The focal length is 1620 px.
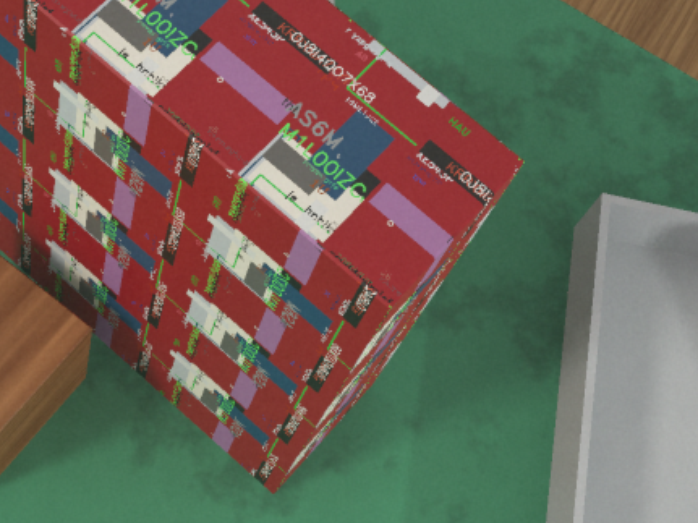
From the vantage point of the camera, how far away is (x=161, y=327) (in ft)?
1.825

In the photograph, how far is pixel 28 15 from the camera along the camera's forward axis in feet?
1.448

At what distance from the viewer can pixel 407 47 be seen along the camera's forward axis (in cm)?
69.0

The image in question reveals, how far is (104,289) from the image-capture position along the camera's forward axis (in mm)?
568

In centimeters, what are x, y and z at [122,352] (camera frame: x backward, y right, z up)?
(-60.8, -8.6, -3.4)

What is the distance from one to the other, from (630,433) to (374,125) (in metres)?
0.249

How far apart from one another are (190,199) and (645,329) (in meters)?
0.263

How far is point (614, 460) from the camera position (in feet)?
2.084

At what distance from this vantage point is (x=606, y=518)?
62.6cm

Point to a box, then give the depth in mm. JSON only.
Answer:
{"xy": [200, 149], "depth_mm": 429}

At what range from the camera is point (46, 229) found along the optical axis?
56.4 centimetres

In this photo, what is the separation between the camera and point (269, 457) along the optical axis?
0.577m

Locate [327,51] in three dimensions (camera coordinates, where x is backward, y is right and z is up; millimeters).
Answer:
(-445, -6, 58)
